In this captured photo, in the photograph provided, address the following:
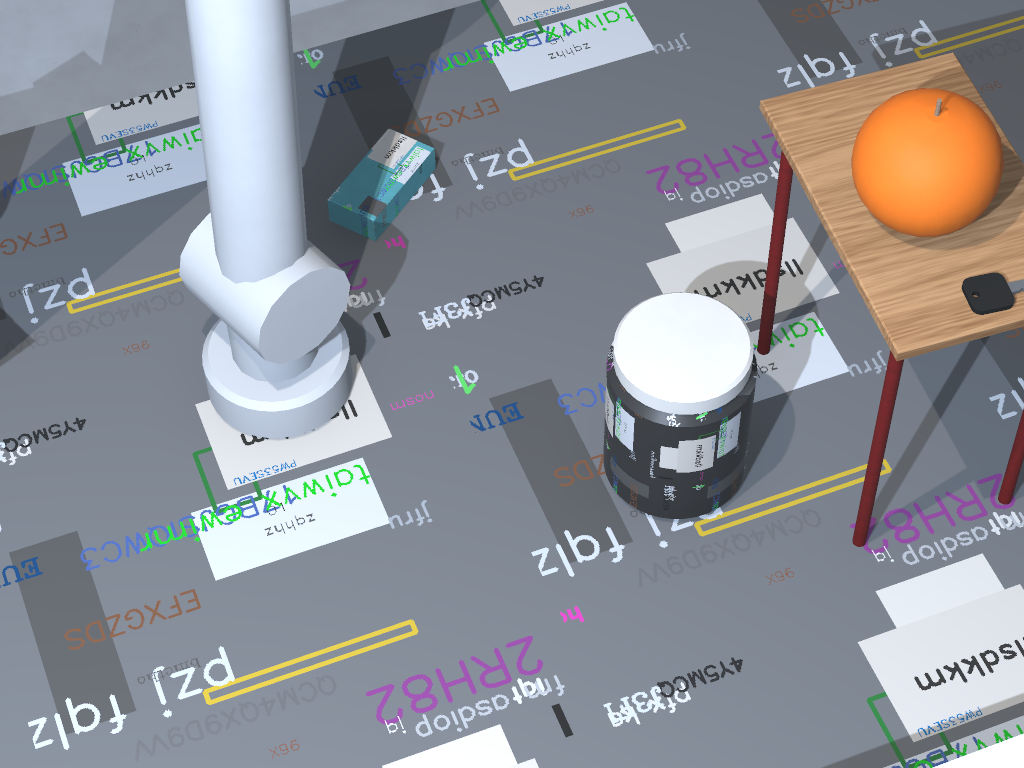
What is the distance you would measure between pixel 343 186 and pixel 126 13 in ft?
4.742

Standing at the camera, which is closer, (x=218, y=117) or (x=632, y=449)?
(x=218, y=117)

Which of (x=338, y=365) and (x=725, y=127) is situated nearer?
(x=338, y=365)

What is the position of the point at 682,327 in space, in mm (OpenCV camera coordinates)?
(95, -31, 1254)

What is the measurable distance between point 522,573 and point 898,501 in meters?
0.226

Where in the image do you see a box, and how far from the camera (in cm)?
(381,184), 144.8 cm

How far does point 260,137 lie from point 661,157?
1.273 feet

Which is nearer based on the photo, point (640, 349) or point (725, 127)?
point (640, 349)

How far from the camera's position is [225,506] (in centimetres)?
132.7

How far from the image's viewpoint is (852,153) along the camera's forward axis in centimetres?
116.1

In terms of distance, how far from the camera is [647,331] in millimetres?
1252

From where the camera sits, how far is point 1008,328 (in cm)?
114.5

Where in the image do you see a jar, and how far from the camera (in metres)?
(678,405), 1.227 metres

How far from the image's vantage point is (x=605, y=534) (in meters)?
1.312

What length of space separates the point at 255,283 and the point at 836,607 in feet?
1.232

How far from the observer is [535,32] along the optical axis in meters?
1.560

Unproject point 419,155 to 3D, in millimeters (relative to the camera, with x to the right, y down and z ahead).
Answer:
(-60, -148, 1463)

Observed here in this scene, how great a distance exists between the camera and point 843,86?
1.240 metres

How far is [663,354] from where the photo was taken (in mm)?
1242
